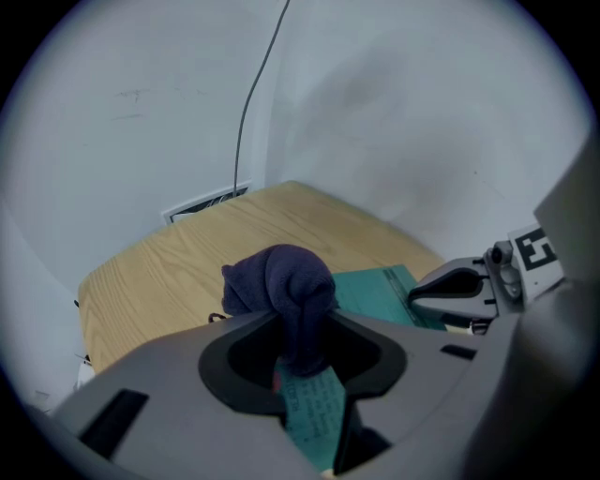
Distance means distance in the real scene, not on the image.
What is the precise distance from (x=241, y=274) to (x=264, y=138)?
0.459 metres

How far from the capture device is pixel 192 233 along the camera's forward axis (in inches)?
8.00

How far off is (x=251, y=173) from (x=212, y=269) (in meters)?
0.427

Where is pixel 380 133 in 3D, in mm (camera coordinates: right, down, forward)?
(222, -294, 305)

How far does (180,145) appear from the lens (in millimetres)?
237

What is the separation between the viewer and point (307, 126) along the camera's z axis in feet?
1.281

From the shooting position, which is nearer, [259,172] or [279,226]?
[279,226]

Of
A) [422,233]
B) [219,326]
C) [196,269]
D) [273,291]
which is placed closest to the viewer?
[219,326]

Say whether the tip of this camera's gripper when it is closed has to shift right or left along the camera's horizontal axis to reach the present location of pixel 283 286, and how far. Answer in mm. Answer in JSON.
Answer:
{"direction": "left", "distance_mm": 19}

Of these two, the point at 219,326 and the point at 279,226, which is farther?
the point at 279,226

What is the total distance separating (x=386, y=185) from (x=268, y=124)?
1.324 feet

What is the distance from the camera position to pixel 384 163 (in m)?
0.341

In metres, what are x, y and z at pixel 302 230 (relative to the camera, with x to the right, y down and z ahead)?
(0.006, -0.019, 0.277)

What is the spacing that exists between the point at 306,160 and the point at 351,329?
51.0cm

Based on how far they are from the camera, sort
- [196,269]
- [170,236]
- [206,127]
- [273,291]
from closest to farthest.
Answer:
[273,291]
[196,269]
[170,236]
[206,127]

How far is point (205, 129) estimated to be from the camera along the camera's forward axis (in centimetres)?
26.5

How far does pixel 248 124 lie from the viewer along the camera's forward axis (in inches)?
13.87

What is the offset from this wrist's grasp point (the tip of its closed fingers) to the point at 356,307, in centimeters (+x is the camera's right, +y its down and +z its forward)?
(5.3, 1.9, 2.5)

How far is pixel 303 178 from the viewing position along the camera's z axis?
0.497 m

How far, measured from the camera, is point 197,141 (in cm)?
26.5

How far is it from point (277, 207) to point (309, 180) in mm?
236

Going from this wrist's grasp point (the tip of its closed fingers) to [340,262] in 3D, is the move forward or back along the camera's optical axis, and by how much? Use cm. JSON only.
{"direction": "forward", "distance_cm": 12.2}

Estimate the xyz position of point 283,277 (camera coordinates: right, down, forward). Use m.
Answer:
(-0.011, 0.025, 0.094)

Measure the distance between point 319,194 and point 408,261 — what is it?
318 millimetres

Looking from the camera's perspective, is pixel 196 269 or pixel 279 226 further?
pixel 279 226

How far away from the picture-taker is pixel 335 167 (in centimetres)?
42.0

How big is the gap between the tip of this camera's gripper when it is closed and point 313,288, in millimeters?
28
